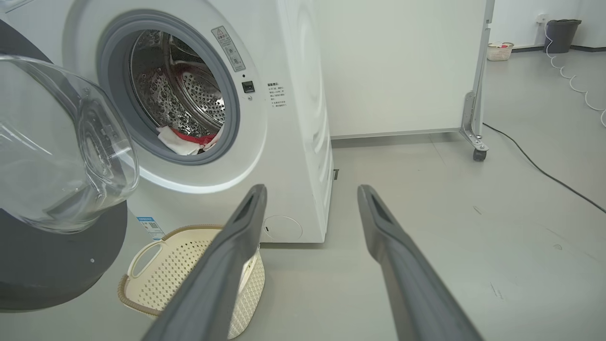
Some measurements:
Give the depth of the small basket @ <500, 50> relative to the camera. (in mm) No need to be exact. 1820
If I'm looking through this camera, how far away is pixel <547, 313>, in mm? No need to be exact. 409
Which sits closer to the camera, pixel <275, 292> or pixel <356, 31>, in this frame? pixel <275, 292>
